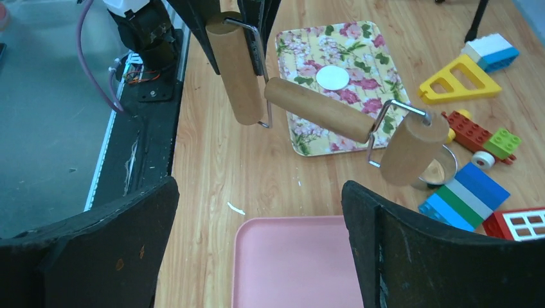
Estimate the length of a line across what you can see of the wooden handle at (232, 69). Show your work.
Real size ≈ 2.6 cm
Endpoints: (220, 72), (251, 65)
Apparent size = sqrt((251 - 220)^2 + (72 - 65)^2) = 32 px
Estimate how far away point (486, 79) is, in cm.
48.3
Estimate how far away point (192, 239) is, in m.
0.41
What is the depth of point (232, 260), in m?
0.39
